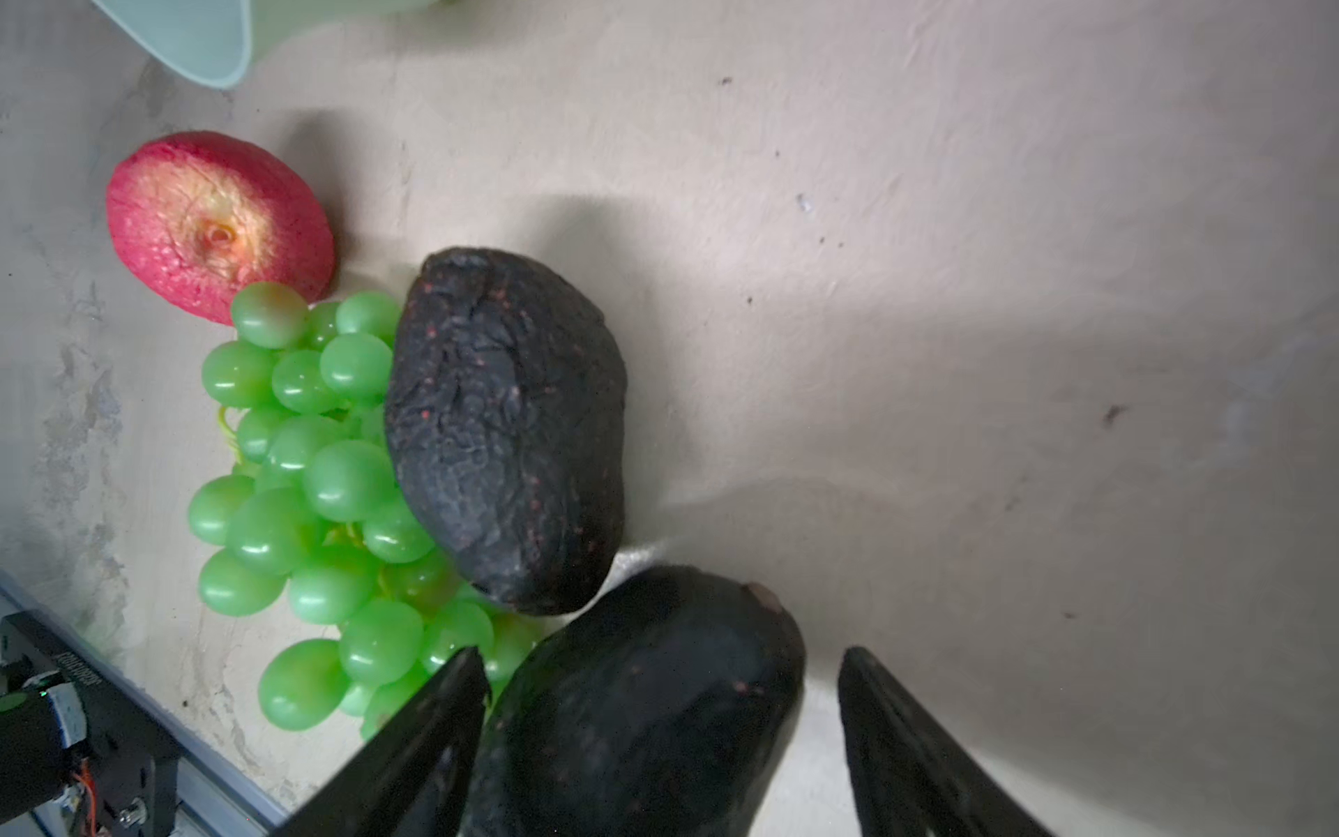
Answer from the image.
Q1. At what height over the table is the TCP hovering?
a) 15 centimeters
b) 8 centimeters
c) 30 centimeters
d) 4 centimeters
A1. d

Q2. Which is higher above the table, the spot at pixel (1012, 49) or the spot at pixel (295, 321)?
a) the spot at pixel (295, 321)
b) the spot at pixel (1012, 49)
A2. a

